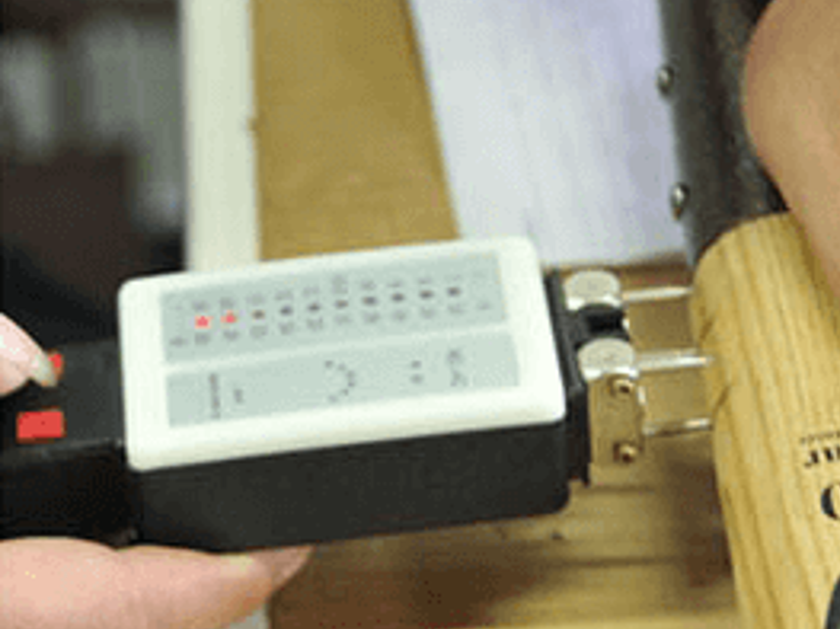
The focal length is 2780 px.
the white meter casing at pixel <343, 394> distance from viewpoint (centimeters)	50.6
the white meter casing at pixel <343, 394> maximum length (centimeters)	8.1
